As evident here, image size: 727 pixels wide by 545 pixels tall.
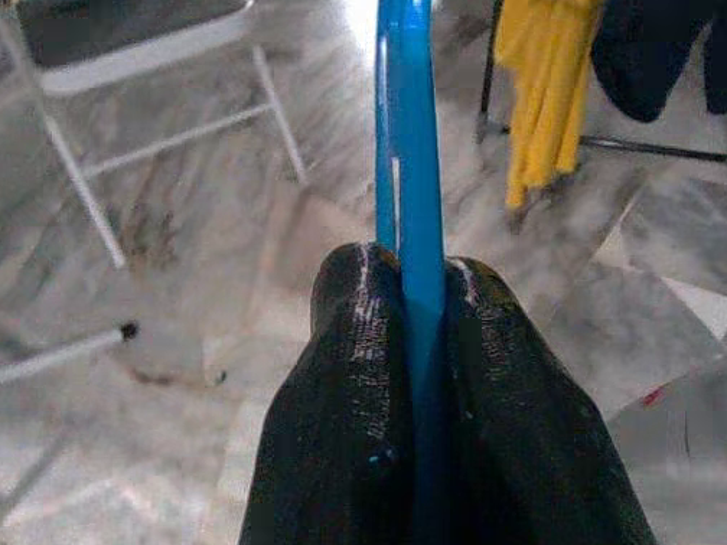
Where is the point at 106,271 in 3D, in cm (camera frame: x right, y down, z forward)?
(-48.9, -0.1, 110.8)

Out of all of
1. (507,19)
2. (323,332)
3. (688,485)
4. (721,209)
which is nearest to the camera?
(323,332)

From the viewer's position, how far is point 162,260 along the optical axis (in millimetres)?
1121

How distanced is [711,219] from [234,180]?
0.987 m

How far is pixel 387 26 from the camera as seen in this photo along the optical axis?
0.378 feet

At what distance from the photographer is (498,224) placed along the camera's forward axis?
1.172 meters

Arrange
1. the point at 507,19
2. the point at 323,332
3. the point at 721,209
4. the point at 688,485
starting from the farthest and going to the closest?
the point at 721,209 → the point at 507,19 → the point at 688,485 → the point at 323,332

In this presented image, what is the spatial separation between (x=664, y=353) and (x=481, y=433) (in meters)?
1.026

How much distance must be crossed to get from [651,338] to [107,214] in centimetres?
106.9

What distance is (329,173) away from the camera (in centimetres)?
127.5

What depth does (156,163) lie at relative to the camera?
1.309 meters

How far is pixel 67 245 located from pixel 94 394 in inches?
14.12

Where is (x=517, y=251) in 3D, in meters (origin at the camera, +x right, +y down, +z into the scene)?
(0.296, -0.040, 1.125)

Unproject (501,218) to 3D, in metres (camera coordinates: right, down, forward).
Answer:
(0.280, -0.110, 1.184)

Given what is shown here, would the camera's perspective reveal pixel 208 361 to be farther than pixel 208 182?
No

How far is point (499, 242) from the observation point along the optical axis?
1140mm

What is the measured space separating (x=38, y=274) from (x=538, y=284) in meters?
0.942

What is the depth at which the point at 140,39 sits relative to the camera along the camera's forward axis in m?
0.899

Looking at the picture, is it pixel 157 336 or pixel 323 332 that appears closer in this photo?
pixel 323 332

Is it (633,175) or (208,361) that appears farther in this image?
(633,175)

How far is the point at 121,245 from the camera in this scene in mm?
1148

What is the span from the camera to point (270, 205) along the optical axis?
1207mm

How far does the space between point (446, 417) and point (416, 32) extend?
7.4 centimetres
